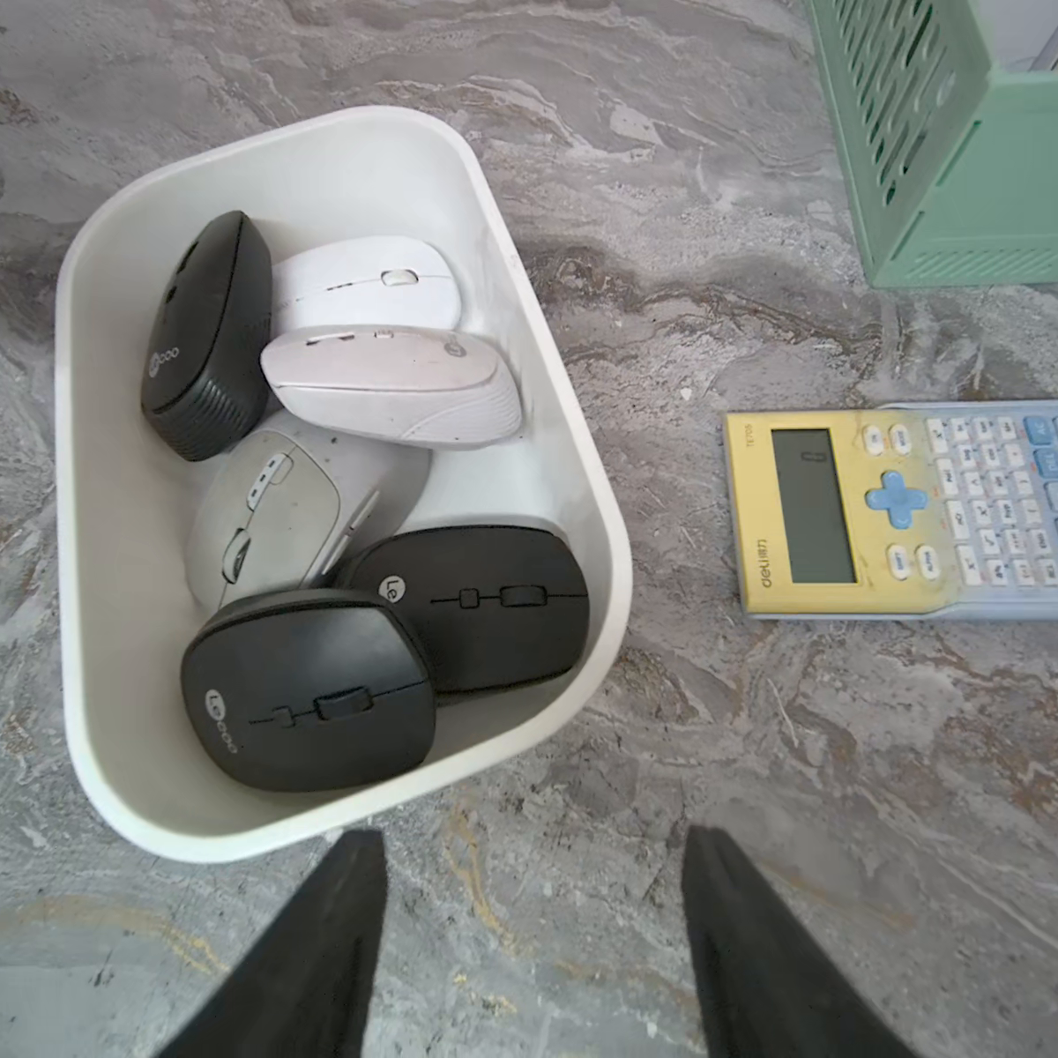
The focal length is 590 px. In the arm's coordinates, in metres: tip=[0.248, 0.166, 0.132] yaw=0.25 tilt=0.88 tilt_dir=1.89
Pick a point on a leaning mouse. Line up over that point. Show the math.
Leaning mouse: at (204, 368)
Spot straight below the gripper: (572, 829)
Gap right in the image ≈ -0.130 m
Gap up in the image ≈ 0.144 m
Image right, in the arm's axes = (cos(yaw), sin(yaw)) = (cos(0.25), sin(0.25)) = (0.969, 0.247)
Image up, in the arm's axes = (-sin(yaw), cos(yaw)) = (-0.247, 0.969)
Move = gap right × image right + gap up × image up = -0.130 × (0.969, 0.247) + 0.144 × (-0.247, 0.969) = (-0.162, 0.107) m
Goal = tip + move = (0.248, 0.166) + (-0.162, 0.107) = (0.086, 0.273) m
Length of the move = √((-0.162)² + 0.107²) = 0.194 m
Already lined up (within 0.02 m)? 0.194 ≥ 0.02, so no
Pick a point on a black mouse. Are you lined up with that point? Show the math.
Black mouse: at (309, 689)
Spot straight below the gripper: (572, 829)
Gap right in the image ≈ -0.075 m
Gap up in the image ≈ 0.036 m
Image right, in the arm's axes = (cos(yaw), sin(yaw)) = (cos(0.25), sin(0.25)) = (0.969, 0.247)
Image up, in the arm's axes = (-sin(yaw), cos(yaw)) = (-0.247, 0.969)
Move = gap right × image right + gap up × image up = -0.075 × (0.969, 0.247) + 0.036 × (-0.247, 0.969) = (-0.082, 0.016) m
Goal = tip + move = (0.248, 0.166) + (-0.082, 0.016) = (0.166, 0.182) m
Length of the move = √((-0.082)² + 0.016²) = 0.084 m
Lined up (within 0.02 m)? 0.084 ≥ 0.02, so no
